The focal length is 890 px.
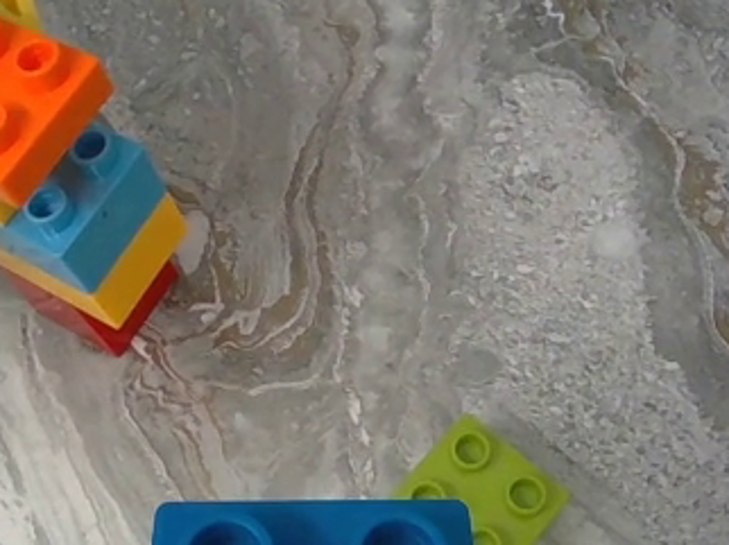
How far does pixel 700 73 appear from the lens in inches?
11.09

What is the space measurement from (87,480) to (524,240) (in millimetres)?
141

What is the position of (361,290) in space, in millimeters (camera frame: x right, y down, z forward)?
(-1, 5, 257)

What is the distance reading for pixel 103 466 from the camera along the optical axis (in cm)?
23.8

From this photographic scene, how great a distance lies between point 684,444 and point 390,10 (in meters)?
0.169

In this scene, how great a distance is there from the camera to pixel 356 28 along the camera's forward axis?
302 mm

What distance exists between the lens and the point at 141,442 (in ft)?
0.789

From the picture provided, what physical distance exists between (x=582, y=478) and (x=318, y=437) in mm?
69

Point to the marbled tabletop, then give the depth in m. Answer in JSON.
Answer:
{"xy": [705, 89], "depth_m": 0.279}

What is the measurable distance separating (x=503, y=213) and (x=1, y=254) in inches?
5.55

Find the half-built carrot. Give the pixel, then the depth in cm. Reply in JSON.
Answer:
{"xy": [14, 157], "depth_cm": 15.6}

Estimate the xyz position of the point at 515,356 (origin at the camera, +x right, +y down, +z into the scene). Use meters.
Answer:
(0.041, 0.023, 0.244)

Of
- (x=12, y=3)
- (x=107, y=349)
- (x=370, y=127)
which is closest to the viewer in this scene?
(x=12, y=3)

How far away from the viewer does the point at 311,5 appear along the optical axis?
12.14 inches

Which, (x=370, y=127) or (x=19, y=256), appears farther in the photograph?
(x=370, y=127)

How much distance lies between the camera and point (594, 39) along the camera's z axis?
291 mm

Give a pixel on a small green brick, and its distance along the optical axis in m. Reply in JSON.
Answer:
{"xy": [485, 491], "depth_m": 0.208}

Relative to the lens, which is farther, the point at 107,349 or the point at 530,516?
the point at 107,349

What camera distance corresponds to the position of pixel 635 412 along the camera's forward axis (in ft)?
0.769

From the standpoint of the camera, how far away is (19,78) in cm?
16.1
